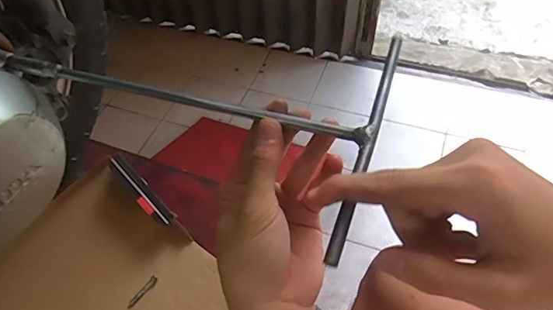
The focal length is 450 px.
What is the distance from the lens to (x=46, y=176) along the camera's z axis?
33.8 centimetres

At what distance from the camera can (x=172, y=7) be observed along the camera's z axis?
1464 mm

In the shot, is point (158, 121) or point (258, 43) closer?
point (158, 121)

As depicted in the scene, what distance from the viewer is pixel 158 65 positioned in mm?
1424

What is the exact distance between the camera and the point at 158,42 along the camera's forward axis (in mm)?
1490

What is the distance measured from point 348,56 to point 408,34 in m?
0.270

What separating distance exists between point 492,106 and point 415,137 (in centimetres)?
33.6

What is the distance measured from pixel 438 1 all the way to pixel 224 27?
2.544 ft

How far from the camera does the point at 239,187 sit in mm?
295

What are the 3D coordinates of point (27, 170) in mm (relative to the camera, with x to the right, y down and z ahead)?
(-180, 11, 321)

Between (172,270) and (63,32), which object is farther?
(172,270)

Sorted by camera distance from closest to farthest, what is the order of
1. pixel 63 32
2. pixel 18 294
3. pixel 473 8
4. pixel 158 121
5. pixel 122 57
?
pixel 63 32 → pixel 18 294 → pixel 158 121 → pixel 122 57 → pixel 473 8

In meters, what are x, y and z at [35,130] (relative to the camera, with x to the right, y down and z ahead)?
(-0.175, -0.018, 0.322)

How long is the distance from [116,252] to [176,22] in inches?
44.16

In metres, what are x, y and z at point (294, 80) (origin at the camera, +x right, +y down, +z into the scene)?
(0.057, -0.233, 1.388)

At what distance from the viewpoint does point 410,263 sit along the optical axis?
0.215 metres

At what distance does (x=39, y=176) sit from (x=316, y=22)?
3.742 ft

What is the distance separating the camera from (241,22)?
145.3 centimetres

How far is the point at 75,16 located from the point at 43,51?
0.108 metres

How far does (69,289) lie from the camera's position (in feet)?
1.686

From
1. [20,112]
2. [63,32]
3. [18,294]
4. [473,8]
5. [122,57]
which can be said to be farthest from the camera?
[473,8]

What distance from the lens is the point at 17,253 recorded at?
1.671ft

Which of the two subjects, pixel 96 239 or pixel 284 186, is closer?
pixel 284 186
